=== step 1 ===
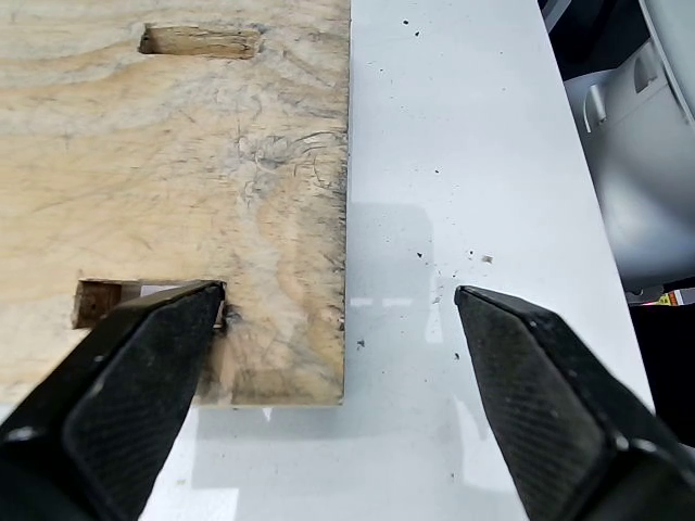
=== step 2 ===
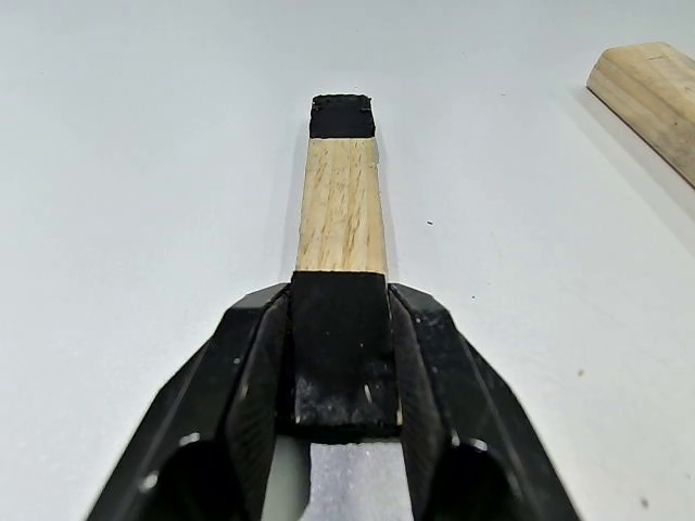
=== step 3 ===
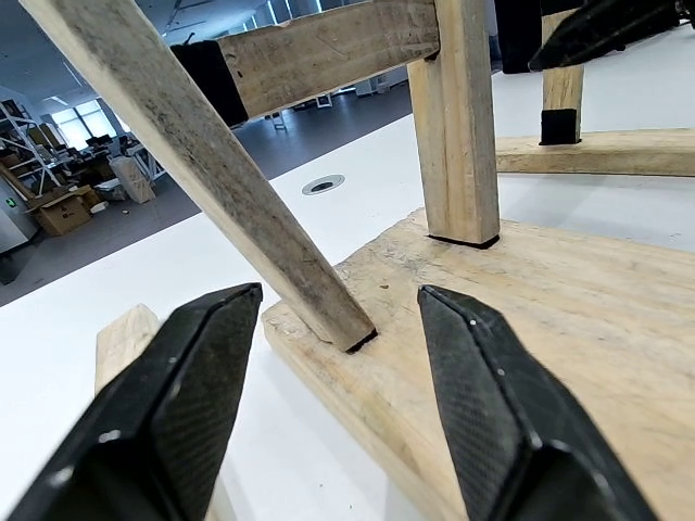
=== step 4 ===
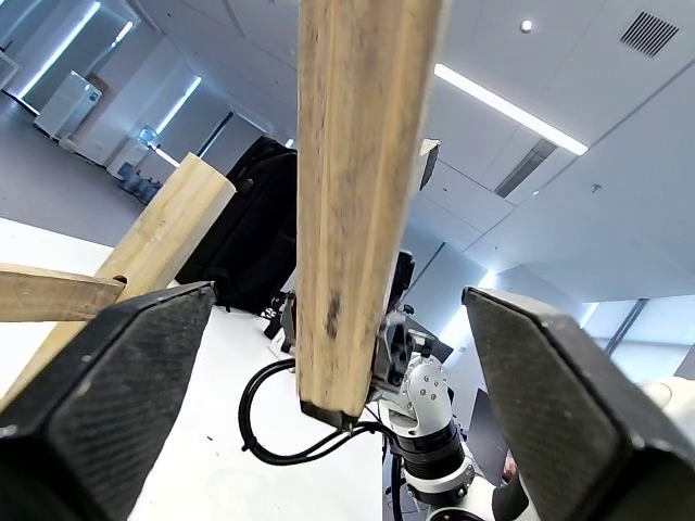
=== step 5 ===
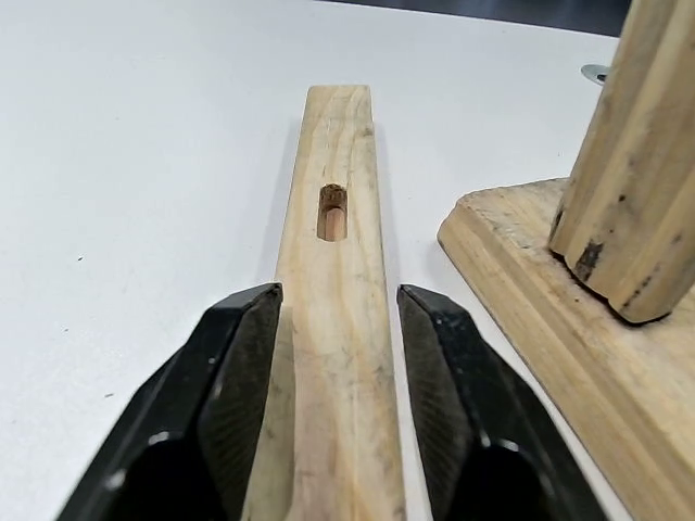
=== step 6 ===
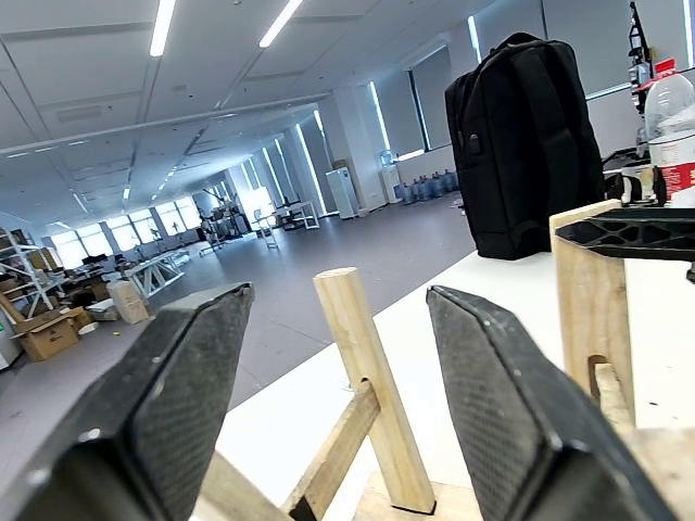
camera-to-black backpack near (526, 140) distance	653 millimetres
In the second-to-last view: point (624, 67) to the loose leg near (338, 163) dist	98 millimetres
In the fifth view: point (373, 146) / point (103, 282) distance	124 millimetres
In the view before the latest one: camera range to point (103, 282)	120 millimetres
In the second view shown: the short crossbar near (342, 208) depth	116 millimetres
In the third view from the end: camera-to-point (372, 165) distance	108 millimetres
